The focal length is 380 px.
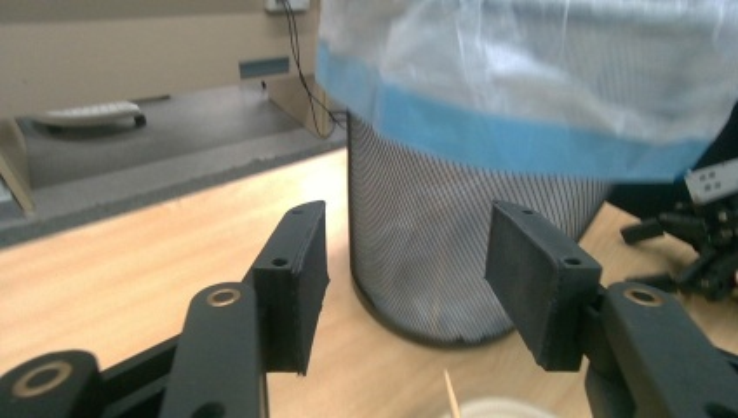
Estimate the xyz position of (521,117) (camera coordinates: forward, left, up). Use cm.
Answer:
(16.5, -6.7, 4.0)

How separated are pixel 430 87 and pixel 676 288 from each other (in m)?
0.373

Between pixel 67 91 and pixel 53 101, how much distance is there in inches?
2.04

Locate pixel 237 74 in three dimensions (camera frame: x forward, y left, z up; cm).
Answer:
(145.6, 51.1, 52.3)

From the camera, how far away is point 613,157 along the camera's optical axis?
0.193 m

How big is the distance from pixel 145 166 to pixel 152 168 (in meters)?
0.032

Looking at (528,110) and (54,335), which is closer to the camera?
(528,110)

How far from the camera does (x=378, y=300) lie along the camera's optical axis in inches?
13.27

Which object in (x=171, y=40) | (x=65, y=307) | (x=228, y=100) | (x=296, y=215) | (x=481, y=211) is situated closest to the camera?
(x=296, y=215)

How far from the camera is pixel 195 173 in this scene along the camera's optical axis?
153.9cm

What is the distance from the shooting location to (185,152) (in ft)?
5.451

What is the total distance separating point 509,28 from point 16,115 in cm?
150.7

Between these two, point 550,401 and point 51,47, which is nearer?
point 550,401

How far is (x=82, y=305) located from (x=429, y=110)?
0.353 m

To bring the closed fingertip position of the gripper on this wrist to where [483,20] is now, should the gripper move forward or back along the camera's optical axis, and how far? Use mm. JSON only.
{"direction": "forward", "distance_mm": 38}

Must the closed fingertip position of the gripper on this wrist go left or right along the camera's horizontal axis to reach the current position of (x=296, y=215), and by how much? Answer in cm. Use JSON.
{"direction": "left", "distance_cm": 2.8}

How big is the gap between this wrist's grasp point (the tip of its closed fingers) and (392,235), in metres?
0.177

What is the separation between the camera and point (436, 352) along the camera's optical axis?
0.331 m

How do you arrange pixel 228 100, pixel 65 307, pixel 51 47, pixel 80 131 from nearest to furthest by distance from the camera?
1. pixel 65 307
2. pixel 51 47
3. pixel 80 131
4. pixel 228 100

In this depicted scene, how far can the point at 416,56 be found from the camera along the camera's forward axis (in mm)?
164

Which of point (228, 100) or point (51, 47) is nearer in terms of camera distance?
point (51, 47)

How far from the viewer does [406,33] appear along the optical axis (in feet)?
0.547

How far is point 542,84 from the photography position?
160 mm

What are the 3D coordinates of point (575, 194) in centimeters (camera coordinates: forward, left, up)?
(24.2, -13.2, 1.0)

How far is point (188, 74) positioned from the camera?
135.2 cm

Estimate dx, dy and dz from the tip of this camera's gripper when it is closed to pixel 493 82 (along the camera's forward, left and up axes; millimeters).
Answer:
(44, -42, 60)

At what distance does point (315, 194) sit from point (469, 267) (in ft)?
0.901
